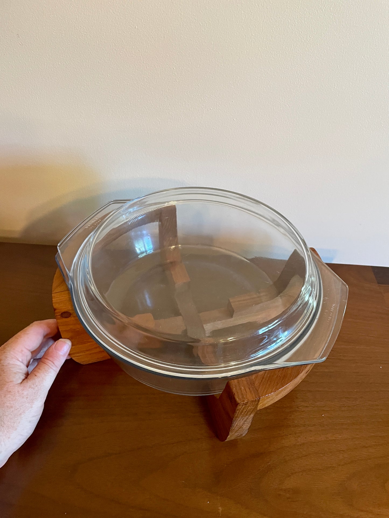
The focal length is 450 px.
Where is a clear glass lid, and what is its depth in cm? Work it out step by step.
Pixel: (199, 285)
Opposite edges: (58, 260), (343, 310)
Apparent span = √((343 - 58)² + (310 - 260)²) = 289 px
Real span ≈ 28.9 cm
Distance = focal length × real span / apparent span = 450 × 28.9 / 289 = 45.0 cm
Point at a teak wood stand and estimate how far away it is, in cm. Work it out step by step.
Pixel: (197, 327)
Opposite edges: (56, 271), (284, 395)
Apparent span = √((284 - 56)² + (395 - 271)²) = 260 px
Real span ≈ 23.3 cm
Distance = focal length × real span / apparent span = 450 × 23.3 / 260 = 40.3 cm
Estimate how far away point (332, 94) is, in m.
0.422
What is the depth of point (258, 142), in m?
0.460
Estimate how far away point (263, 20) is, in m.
0.376
